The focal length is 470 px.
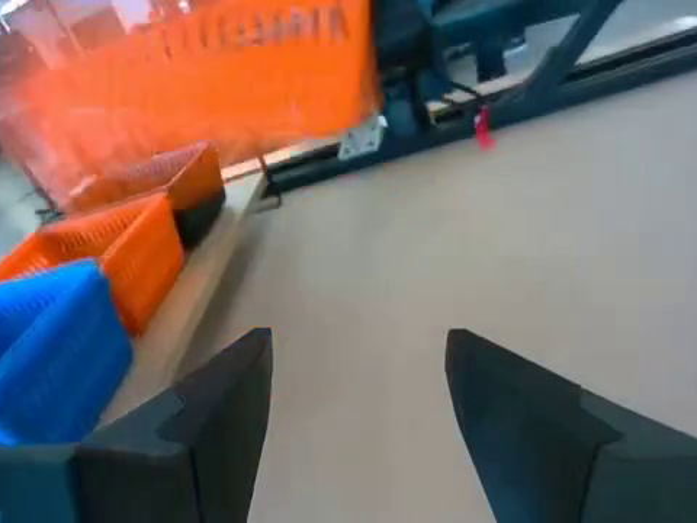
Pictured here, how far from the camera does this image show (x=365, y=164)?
1.946ft

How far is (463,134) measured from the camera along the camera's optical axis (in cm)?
56.7

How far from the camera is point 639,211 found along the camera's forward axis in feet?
1.262

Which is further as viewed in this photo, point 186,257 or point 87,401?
point 186,257

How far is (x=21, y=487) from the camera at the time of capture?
3.4 cm

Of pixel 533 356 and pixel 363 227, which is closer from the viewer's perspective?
pixel 533 356

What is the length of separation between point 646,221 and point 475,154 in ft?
0.703

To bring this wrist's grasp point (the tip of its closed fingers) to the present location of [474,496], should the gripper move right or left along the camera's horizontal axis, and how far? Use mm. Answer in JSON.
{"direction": "right", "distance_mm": 61}

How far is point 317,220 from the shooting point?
1.786ft

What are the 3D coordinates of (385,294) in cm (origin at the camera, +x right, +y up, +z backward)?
(3.0, -2.7, -39.7)

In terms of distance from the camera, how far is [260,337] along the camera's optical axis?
0.098 m

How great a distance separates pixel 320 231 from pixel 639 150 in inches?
12.39

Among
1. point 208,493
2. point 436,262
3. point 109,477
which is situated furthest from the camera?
point 436,262

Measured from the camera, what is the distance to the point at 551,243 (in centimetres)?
38.8

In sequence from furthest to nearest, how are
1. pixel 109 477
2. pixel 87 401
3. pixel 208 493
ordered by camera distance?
pixel 87 401, pixel 208 493, pixel 109 477

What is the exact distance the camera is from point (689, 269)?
1.064 ft

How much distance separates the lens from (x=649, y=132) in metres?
0.467

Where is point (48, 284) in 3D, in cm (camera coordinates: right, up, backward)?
(-20.6, -1.5, -30.8)

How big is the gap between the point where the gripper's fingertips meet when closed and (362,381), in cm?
23.1

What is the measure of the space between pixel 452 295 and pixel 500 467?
29.4 centimetres

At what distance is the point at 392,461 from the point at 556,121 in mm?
442

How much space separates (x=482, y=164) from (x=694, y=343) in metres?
0.291

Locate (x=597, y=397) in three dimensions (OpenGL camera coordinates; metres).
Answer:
(0.038, -0.021, -0.073)

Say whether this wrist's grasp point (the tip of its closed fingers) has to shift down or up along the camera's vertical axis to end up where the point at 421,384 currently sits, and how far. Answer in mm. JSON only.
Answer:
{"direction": "down", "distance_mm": 61}

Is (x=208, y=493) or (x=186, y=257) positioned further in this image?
(x=186, y=257)

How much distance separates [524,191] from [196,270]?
312 millimetres

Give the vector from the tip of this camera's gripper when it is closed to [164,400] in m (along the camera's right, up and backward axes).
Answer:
(-0.030, 0.000, 0.042)
